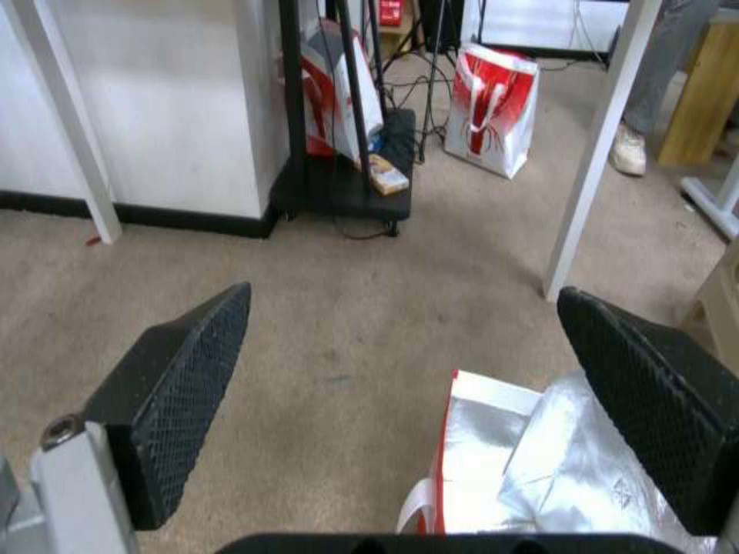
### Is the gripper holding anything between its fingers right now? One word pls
No

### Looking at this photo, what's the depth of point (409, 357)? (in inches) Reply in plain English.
About 32.5 inches.

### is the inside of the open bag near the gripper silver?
Yes, shiny silver.

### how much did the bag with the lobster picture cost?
The photo doesn't show a price, so I can't tell what it cost.

